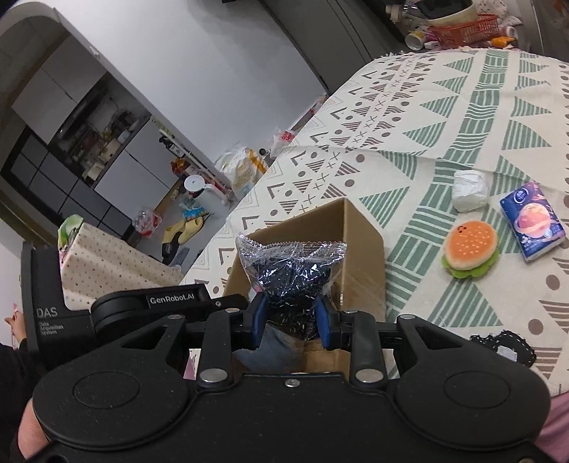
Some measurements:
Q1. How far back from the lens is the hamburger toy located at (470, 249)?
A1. 0.202 metres.

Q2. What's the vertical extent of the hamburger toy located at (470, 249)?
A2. 0.032 metres.

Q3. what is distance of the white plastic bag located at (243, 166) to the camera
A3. 1.297 metres.

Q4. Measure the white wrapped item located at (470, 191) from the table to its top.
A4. 0.032 metres.

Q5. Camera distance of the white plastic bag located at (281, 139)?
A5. 1.436 metres.

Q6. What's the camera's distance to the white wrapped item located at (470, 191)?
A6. 0.237 metres.

